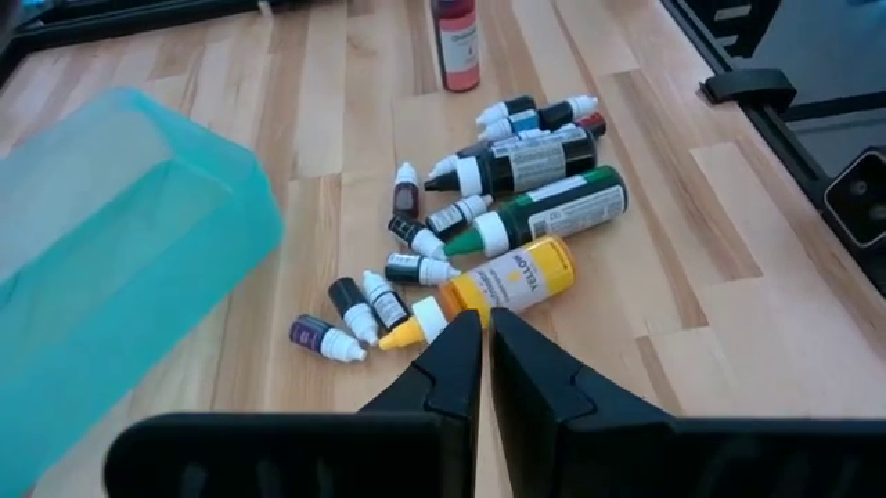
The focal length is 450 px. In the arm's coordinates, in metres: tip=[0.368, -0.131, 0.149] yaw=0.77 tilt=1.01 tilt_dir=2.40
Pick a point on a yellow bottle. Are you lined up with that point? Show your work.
Yellow bottle: pixel (511, 278)
Going straight down, the gripper lands at: (494, 471)
Offset right in the image ≈ 0.016 m
Offset up in the image ≈ 0.092 m
Image right, in the arm's axes = (cos(yaw), sin(yaw)) = (cos(0.77), sin(0.77)) = (0.718, 0.696)
Image up, in the arm's axes = (-sin(yaw), cos(yaw)) = (-0.696, 0.718)
Move = offset right × image right + offset up × image up = 0.016 × (0.718, 0.696) + 0.092 × (-0.696, 0.718) = (-0.053, 0.077) m
New position = tip + move = (0.368, -0.131) + (-0.053, 0.077) = (0.315, -0.054) m
Distance to move = √((-0.053)² + 0.077²) = 0.093 m
Lined up (within 0.02 m)? 0.093 ≥ 0.02, so no
